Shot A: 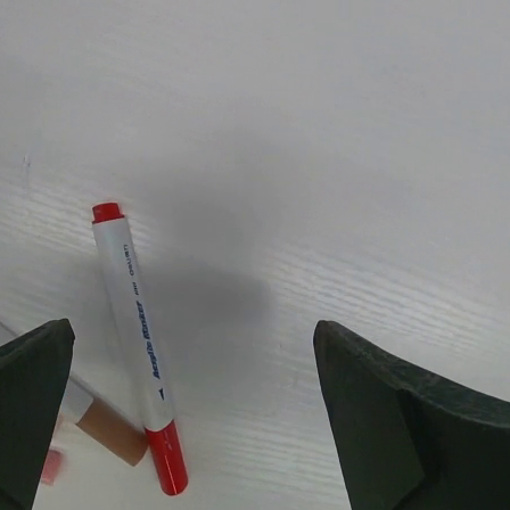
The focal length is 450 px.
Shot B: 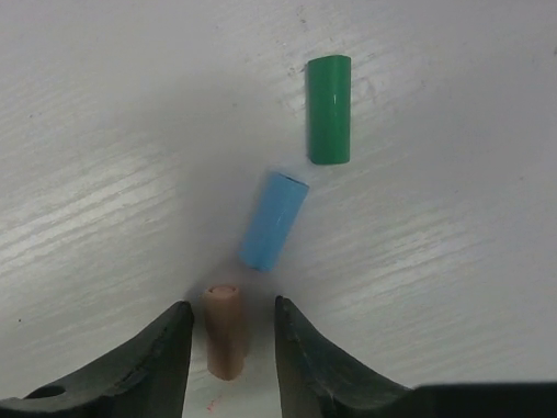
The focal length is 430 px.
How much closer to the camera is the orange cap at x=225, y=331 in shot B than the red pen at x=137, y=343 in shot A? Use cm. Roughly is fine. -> 4
